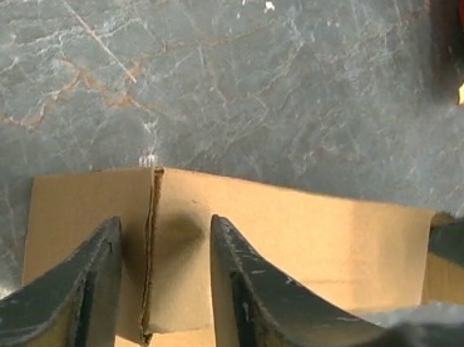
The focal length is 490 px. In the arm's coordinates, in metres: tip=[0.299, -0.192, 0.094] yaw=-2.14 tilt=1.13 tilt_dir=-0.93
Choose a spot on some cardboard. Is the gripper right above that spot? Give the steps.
Cardboard: at (355, 251)
Going straight down, the gripper lands at: (164, 231)
Gap right in the image ≈ 0.094 m
Gap up in the image ≈ -0.008 m
Image right, in the arm's axes = (cos(yaw), sin(yaw)) = (cos(-2.14), sin(-2.14)) = (-0.539, -0.842)
Image up, in the arm's axes = (-sin(yaw), cos(yaw)) = (0.842, -0.539)
Move = gap right × image right + gap up × image up = 0.094 × (-0.539, -0.842) + (-0.008) × (0.842, -0.539) = (-0.057, -0.075) m
Target = tip + move = (0.299, -0.192) + (-0.057, -0.075) = (0.242, -0.267) m
Length of the move = √((-0.057)² + (-0.075)²) = 0.094 m
Lined up (within 0.02 m)? 0.094 ≥ 0.02, so no
